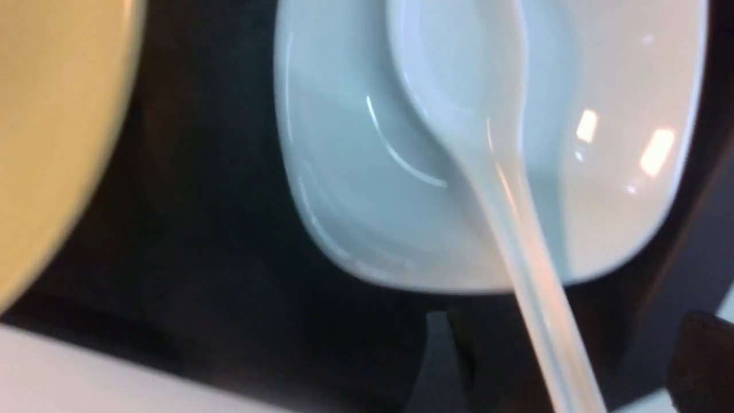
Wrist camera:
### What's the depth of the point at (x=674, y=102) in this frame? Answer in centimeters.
18.2 cm

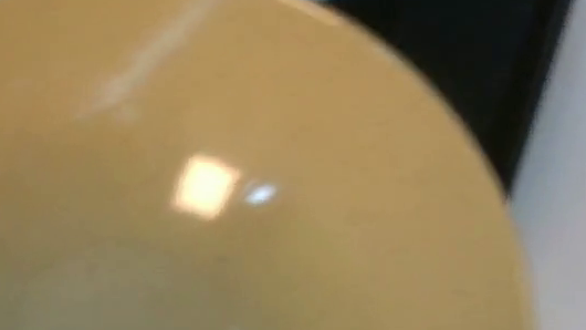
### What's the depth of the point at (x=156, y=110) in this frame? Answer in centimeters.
34.9 cm

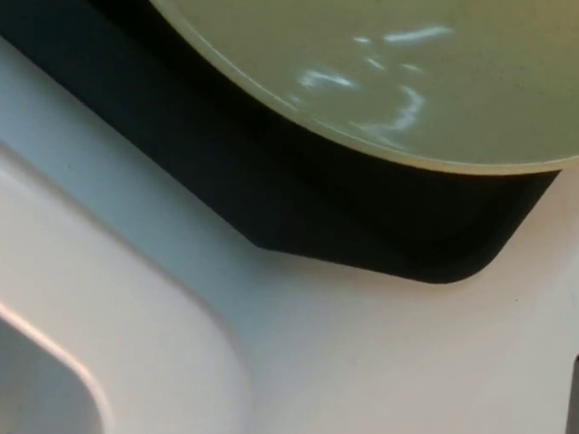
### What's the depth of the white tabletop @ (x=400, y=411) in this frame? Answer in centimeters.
28.7 cm

